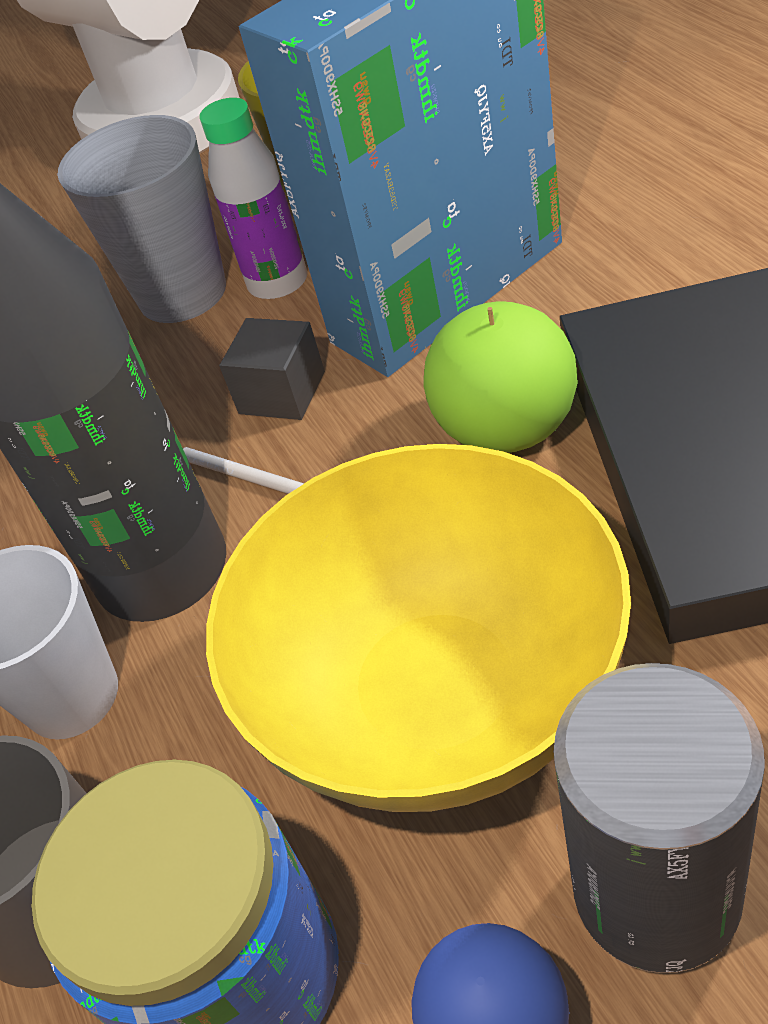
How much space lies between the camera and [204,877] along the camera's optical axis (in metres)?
0.370

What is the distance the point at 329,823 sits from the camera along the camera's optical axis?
492 mm

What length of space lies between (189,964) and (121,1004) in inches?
1.19

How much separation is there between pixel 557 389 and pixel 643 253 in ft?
0.608

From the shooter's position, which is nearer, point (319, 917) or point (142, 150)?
point (319, 917)

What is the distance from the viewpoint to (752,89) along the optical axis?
0.803m

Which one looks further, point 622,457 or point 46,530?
point 46,530

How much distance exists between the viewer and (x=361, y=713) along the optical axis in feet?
1.707

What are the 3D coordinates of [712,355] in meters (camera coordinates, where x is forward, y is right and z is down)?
(0.594, 0.176, -0.084)

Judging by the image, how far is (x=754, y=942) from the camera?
42.7cm

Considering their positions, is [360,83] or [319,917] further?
[360,83]

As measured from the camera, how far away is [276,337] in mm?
652

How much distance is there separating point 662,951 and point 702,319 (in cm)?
34.7

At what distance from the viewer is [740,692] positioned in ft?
1.628

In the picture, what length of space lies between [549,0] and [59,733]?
0.743m

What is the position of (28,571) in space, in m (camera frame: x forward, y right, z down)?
(0.535, -0.171, 0.029)

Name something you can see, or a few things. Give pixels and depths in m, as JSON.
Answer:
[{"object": "cube", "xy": [273, 368], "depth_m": 0.635}, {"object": "jar", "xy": [182, 905], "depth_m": 0.365}]

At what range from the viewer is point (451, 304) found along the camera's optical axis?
68.1 centimetres
